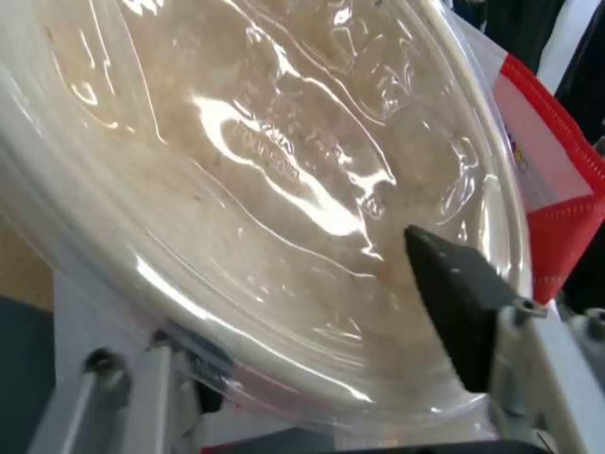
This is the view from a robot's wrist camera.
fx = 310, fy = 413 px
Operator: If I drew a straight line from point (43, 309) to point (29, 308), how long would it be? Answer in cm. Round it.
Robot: 1 cm
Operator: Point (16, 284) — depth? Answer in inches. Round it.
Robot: 11 in
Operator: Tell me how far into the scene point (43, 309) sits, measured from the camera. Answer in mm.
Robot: 266 mm
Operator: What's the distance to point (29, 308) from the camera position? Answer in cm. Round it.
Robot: 26 cm
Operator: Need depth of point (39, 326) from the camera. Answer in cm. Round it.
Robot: 26 cm
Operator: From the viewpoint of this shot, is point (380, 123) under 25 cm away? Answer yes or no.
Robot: Yes
